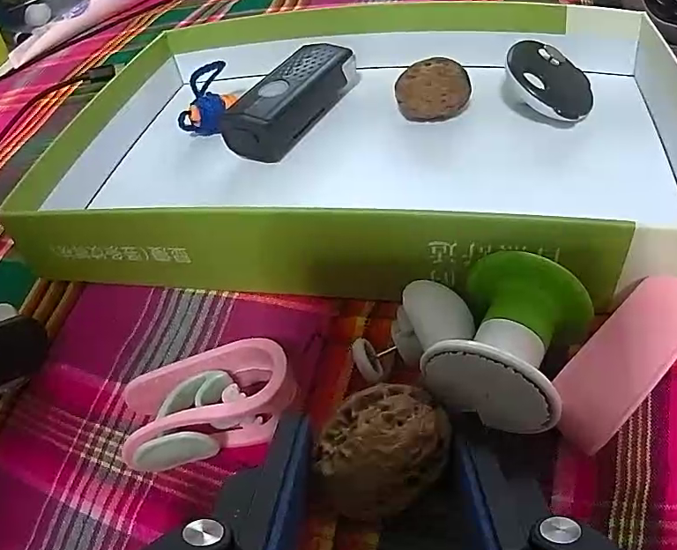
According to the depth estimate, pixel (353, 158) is 20.7 cm from the camera.
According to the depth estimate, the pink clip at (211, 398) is 13.6 cm from the camera.
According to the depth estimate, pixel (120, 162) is 23.7 cm from the camera.
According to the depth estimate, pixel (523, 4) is 21.0 cm from the camera.
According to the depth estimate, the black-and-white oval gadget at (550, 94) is 18.9 cm from the camera.
